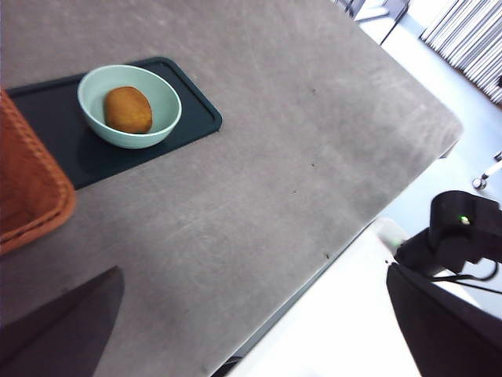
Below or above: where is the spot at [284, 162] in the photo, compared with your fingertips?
Above.
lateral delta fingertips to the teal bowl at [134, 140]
Left: 15.2 cm.
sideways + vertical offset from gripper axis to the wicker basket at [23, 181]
Left: 23.7 cm and down: 4.9 cm.
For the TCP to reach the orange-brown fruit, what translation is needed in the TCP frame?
Left: 16.3 cm, up: 0.9 cm and forward: 34.8 cm.
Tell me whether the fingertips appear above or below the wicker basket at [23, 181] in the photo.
Below.
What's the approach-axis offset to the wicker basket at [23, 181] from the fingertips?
Approximately 23.8 cm.
